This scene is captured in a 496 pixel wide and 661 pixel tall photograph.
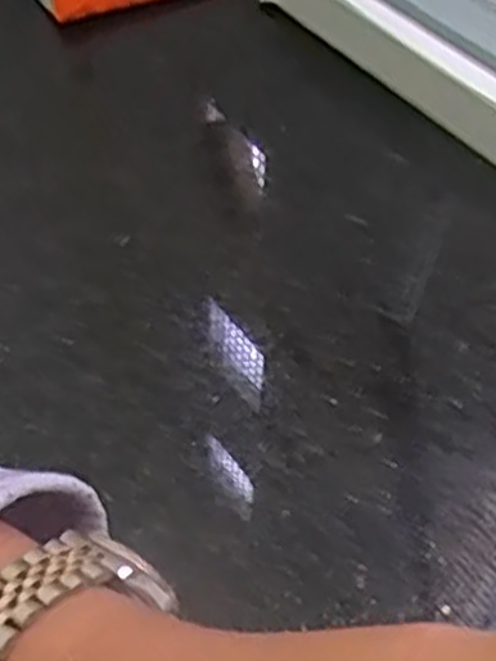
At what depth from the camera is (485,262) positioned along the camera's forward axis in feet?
1.115

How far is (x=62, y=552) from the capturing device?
178 millimetres

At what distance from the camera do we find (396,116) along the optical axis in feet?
1.330

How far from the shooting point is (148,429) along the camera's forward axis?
28.7cm

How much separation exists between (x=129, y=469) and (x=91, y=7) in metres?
0.365

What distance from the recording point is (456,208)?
36.3 centimetres

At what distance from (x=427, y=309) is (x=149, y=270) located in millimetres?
105

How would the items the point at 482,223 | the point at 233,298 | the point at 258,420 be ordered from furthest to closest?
the point at 482,223 > the point at 233,298 > the point at 258,420

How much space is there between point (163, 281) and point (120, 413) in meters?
0.059

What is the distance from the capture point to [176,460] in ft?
0.912

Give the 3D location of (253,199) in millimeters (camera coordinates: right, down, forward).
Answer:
(3, -51, 355)

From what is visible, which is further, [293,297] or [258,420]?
[293,297]

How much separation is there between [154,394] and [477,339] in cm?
11.8

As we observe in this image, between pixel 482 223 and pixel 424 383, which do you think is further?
pixel 482 223

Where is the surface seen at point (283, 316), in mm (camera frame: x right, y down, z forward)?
(13, -4, 321)

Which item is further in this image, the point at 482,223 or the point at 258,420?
the point at 482,223

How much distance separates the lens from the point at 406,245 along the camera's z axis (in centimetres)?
34.3

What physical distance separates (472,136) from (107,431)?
0.203m

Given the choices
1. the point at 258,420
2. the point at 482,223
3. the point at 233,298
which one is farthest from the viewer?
the point at 482,223

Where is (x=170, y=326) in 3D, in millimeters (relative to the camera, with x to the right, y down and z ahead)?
(-28, 0, 314)

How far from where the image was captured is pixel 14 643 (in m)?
0.156

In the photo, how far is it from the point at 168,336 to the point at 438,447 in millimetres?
102

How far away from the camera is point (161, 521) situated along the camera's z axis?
10.54 inches
